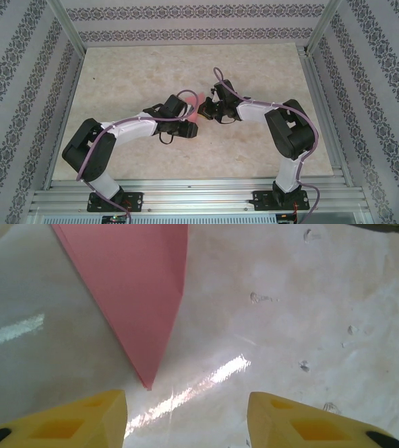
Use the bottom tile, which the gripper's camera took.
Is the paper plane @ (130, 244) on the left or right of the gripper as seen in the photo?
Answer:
Left
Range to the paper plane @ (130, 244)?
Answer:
Approximately 12.1 centimeters
